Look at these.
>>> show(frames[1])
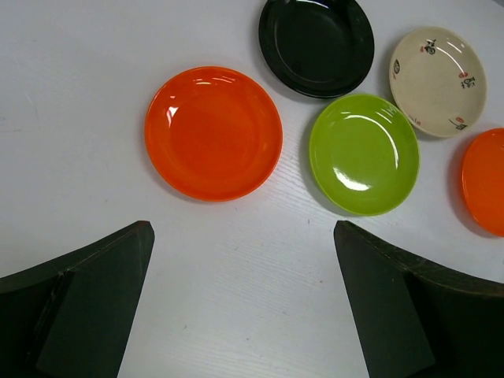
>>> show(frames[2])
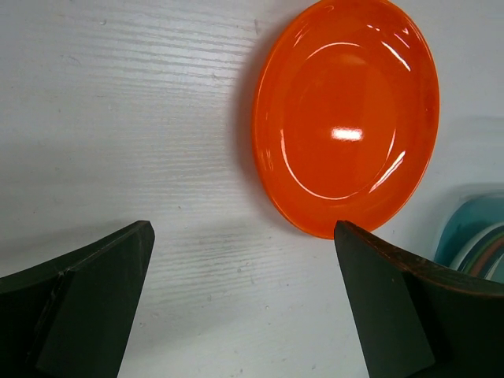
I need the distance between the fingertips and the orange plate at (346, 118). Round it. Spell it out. eleven centimetres
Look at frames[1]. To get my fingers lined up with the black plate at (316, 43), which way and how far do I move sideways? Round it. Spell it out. eight centimetres right
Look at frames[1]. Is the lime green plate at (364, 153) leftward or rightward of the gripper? right
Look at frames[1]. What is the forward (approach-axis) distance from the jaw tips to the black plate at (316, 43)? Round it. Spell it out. thirty centimetres
